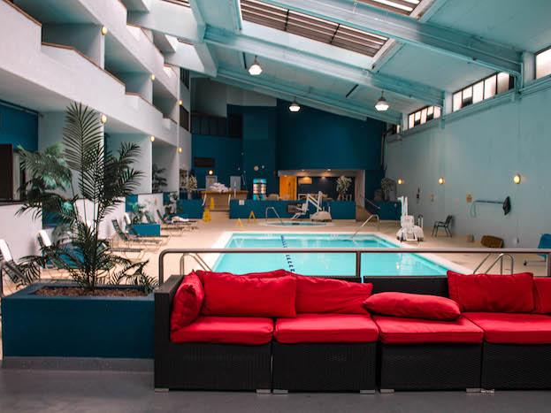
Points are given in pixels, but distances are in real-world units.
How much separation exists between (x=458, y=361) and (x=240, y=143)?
2521 centimetres

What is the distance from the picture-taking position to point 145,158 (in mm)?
16627

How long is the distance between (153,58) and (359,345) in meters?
16.0

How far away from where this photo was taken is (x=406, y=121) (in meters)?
20.3

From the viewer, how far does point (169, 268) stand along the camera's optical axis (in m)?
8.44

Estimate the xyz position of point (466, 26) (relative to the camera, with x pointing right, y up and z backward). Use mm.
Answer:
(4076, 3833, -9960)

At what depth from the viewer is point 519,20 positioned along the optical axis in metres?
9.17

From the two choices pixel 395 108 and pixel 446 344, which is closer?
pixel 446 344

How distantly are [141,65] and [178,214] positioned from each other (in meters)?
6.32

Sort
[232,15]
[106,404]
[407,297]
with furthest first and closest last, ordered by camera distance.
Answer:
[232,15], [407,297], [106,404]

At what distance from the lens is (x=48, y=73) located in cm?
860

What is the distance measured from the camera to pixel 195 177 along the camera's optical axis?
87.5 feet

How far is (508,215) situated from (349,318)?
9.50 m

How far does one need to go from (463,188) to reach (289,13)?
24.1ft

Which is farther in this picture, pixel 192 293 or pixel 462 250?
pixel 462 250

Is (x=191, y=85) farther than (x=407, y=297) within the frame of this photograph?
Yes

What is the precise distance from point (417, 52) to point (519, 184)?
4388 mm

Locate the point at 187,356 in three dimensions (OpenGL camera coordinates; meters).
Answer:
(-0.63, -1.07, -3.28)

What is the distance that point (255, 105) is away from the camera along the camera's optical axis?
27.0 m

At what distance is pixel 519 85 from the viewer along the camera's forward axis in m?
10.8

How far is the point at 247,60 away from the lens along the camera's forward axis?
18.6 m

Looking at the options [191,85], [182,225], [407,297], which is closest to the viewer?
[407,297]

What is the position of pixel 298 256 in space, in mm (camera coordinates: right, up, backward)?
(524, -1134, -10599)
